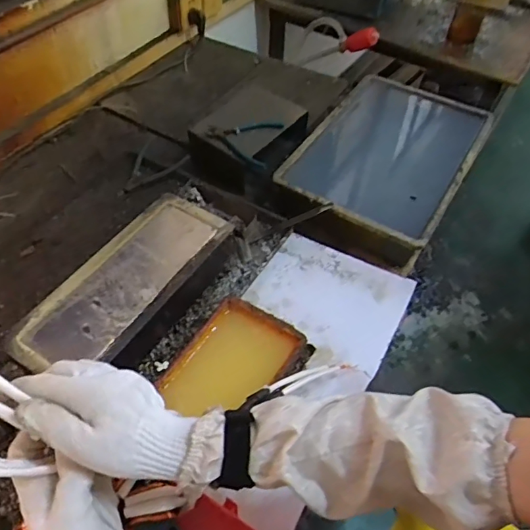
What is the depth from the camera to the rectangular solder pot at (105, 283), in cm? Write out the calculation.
Edges: (33, 371), (213, 212)
Real size parallel to the image plane ≈ 36.3 cm
Size in pixels = √((213 - 33)² + (371 - 212)²) = 240 px
Focal length ≈ 470 px
Distance = focal length · real size / size in pixels = 470 · 36.3 / 240 = 71.1 cm
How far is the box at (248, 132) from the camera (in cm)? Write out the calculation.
Edges: (280, 96), (211, 177)
Real size parallel to the image plane ≈ 22.3 cm
Size in pixels = √((280 - 211)² + (177 - 96)²) = 106 px
Distance = focal length · real size / size in pixels = 470 · 22.3 / 106 = 98.9 cm
